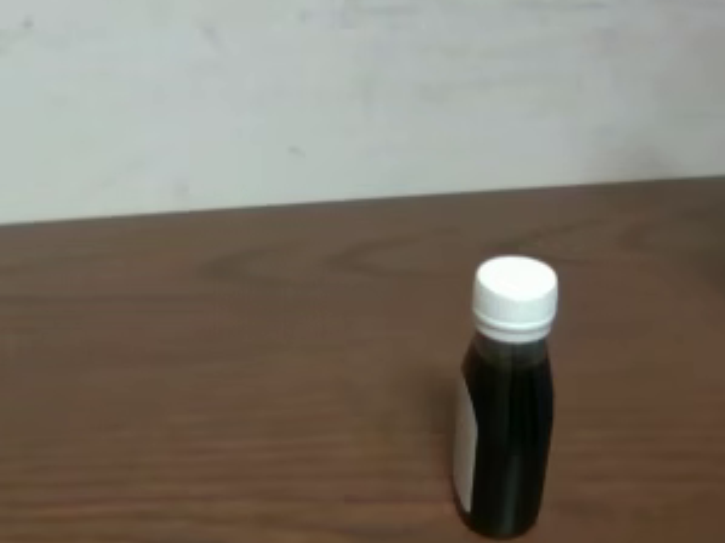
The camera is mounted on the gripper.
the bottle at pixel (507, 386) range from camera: 29.0 cm
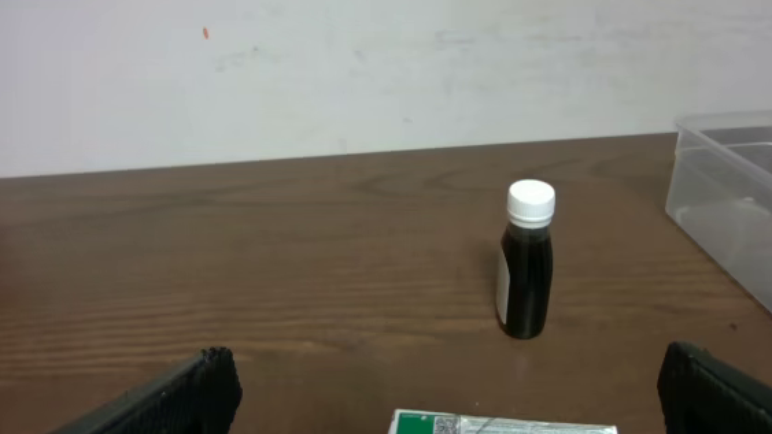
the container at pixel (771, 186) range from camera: 31.2 cm
